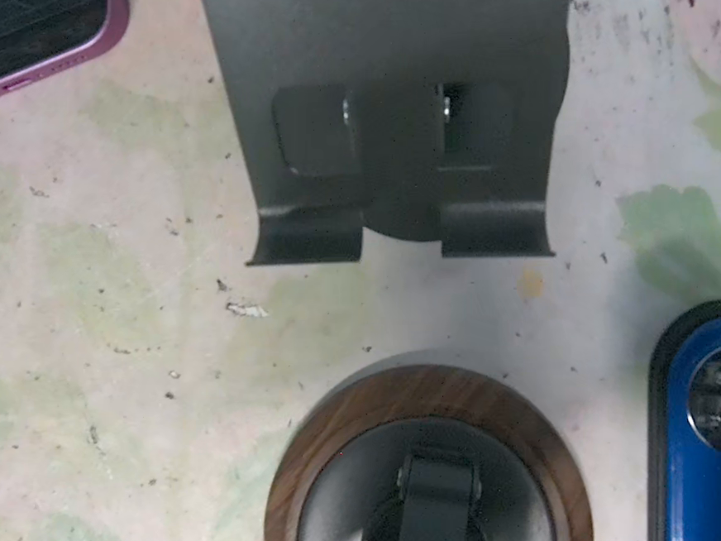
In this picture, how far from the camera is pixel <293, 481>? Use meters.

about 0.164 m

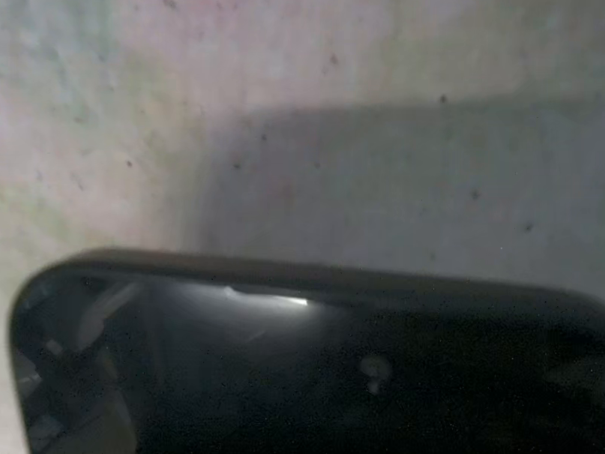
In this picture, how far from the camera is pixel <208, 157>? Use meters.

about 0.089 m

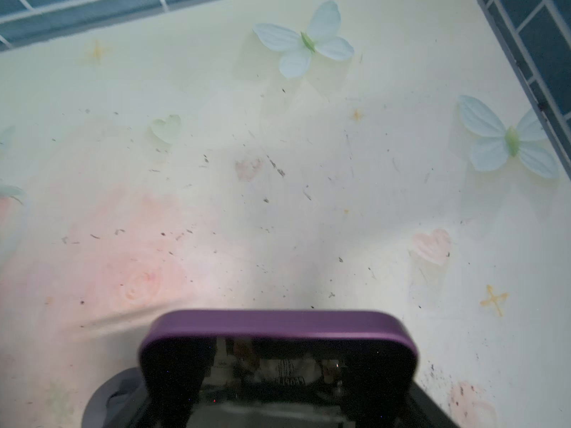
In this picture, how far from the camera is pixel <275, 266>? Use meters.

about 0.228 m

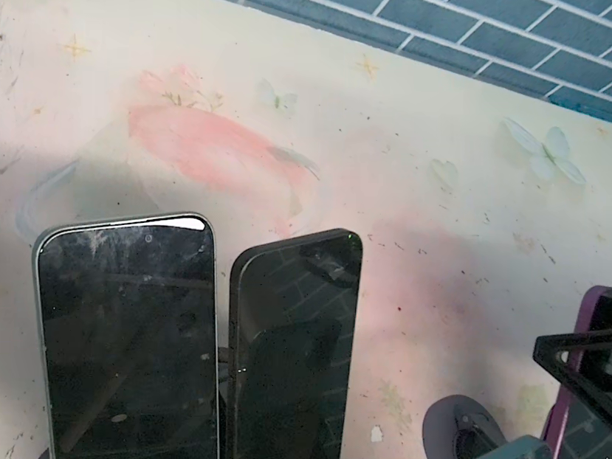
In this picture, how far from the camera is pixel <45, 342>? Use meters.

about 0.157 m

